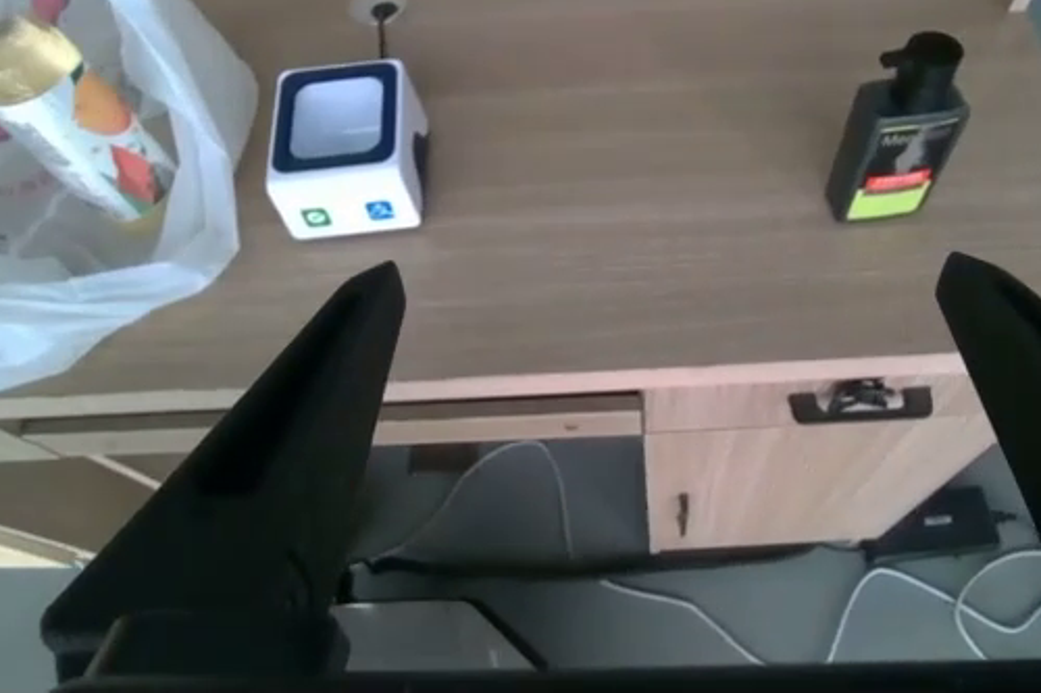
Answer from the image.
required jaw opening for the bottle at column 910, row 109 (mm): 68
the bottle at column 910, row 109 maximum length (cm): 13.0
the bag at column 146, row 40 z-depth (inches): 17.5
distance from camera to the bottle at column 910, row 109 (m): 0.396
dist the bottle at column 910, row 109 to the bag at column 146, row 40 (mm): 491
